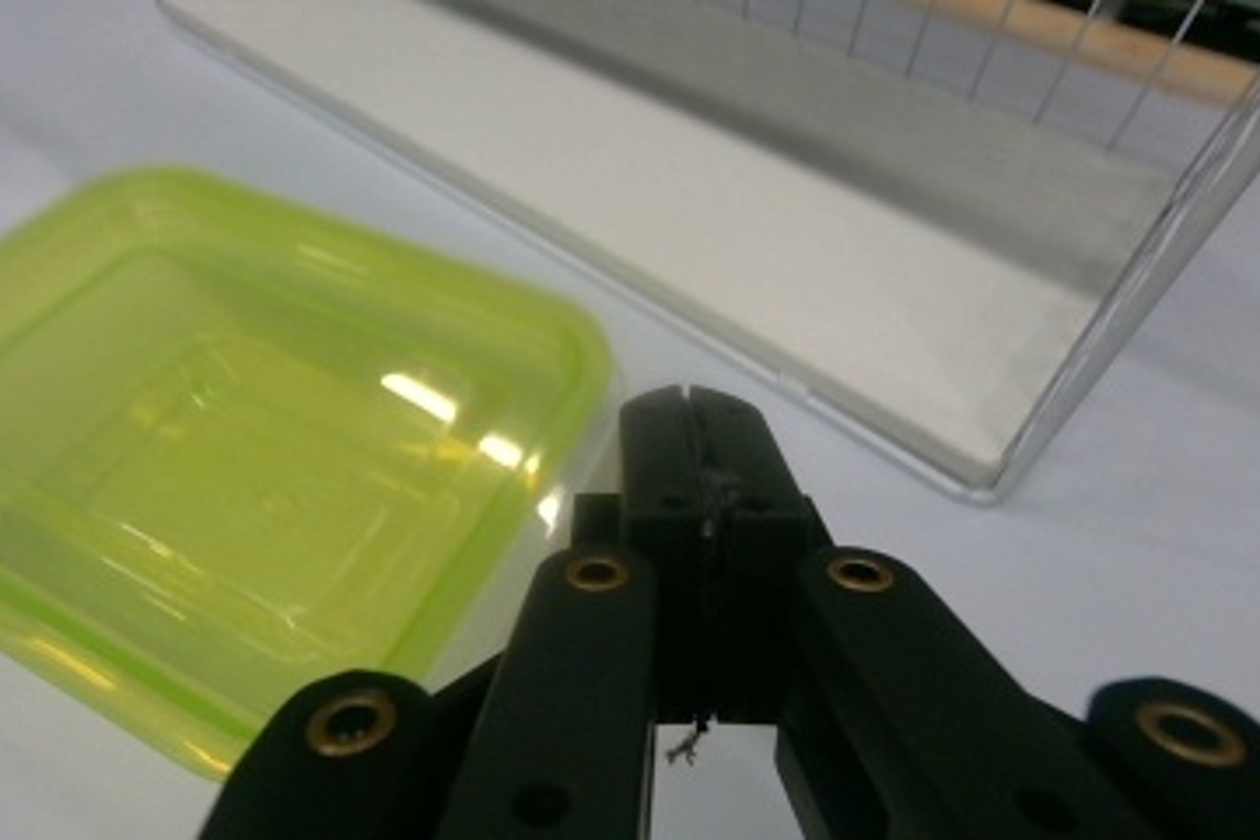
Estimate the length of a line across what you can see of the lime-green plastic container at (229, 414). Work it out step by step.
Physical span ≈ 14.8 cm
Edges: (42, 675), (327, 221)
Apparent span = sqrt((327 - 42)^2 + (675 - 221)^2) = 536 px
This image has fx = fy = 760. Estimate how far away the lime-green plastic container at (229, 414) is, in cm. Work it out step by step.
Depth = focal length * physical span / apparent span = 760 * 14.8 / 536 = 21.0 cm
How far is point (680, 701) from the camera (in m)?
0.080
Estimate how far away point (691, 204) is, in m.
0.247
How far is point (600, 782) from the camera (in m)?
0.049
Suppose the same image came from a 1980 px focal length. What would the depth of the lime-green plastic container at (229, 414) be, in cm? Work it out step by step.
Depth = focal length * physical span / apparent span = 1980 * 14.8 / 536 = 54.7 cm
